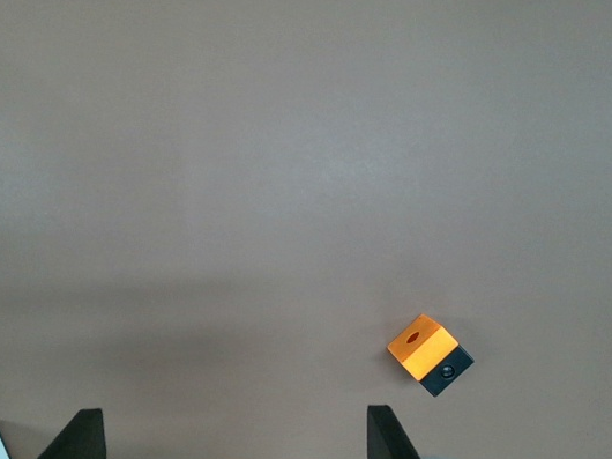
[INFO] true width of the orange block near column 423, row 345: 7 centimetres
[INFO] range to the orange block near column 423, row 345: 57 centimetres
